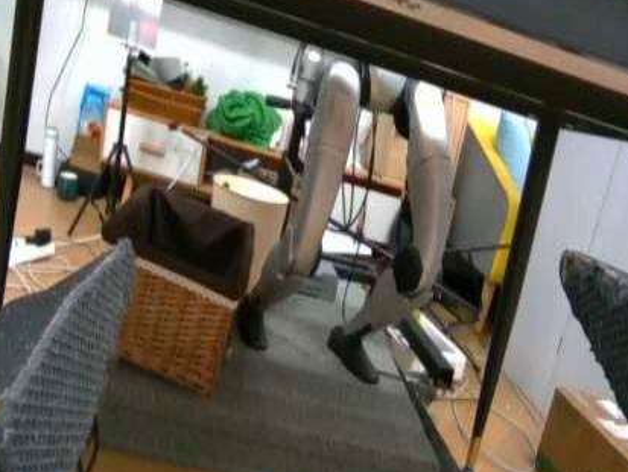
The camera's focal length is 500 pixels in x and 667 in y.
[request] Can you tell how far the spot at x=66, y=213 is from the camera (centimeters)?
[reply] 212.6cm
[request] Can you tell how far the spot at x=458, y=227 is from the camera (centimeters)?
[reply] 265.8cm
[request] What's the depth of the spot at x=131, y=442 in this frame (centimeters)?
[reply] 104.0cm
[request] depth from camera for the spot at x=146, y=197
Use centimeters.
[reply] 131.7cm
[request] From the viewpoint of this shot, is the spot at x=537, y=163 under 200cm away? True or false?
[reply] true
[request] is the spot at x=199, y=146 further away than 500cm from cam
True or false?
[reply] false
